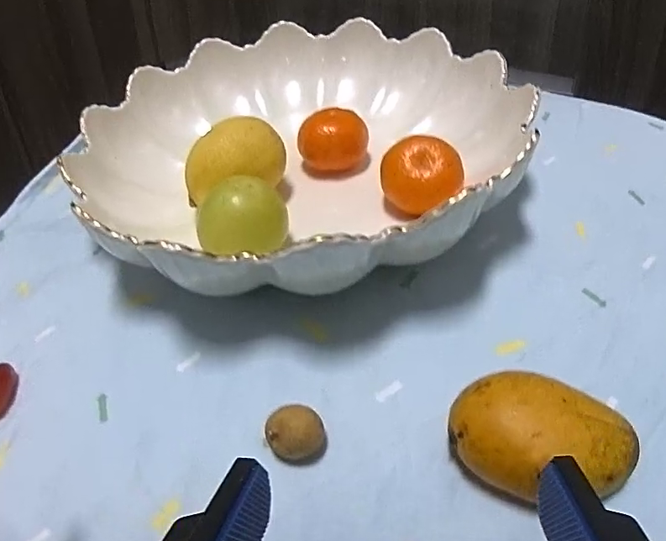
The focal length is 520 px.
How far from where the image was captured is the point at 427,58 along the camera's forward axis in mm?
363

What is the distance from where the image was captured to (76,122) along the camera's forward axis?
82.5 centimetres

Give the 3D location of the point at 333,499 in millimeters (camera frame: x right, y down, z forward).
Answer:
(-2, 86, 183)

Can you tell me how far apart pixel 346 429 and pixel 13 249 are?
0.879 feet

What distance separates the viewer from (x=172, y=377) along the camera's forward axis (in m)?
0.23

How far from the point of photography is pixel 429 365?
8.89 inches

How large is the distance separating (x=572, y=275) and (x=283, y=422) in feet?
0.56

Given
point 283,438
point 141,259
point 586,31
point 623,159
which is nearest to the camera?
point 283,438

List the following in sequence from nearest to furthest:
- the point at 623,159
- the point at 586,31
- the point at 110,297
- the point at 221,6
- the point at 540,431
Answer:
the point at 540,431 → the point at 110,297 → the point at 623,159 → the point at 586,31 → the point at 221,6

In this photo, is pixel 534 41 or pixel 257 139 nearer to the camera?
pixel 257 139

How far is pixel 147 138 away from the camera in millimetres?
344

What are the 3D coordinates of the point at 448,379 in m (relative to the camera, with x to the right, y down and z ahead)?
(0.050, 0.047, 0.219)

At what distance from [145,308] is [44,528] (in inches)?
5.00

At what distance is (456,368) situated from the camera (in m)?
0.22

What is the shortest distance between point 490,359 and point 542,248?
88 mm

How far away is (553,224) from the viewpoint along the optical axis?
29.1 cm

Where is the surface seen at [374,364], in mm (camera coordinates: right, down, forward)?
(19, 42, 229)

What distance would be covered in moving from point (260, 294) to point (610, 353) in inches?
6.98

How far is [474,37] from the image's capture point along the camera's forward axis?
59.0cm

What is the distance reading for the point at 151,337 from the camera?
25.1 centimetres

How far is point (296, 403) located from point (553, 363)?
11.8 cm

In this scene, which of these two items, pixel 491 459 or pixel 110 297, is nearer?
pixel 491 459

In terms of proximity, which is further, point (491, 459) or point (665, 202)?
point (665, 202)
